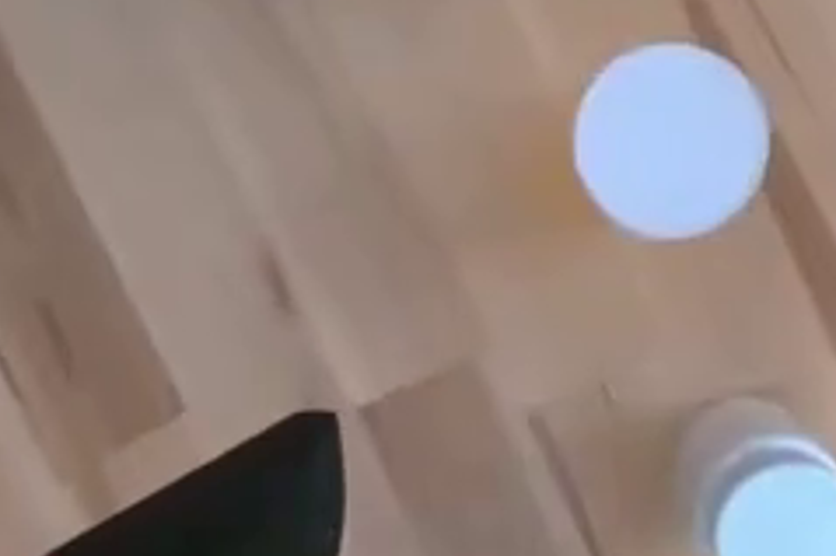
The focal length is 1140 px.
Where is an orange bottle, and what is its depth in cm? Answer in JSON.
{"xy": [669, 141], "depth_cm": 26.1}
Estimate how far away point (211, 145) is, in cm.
32.3
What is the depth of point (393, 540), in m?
0.333
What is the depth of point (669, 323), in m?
0.331
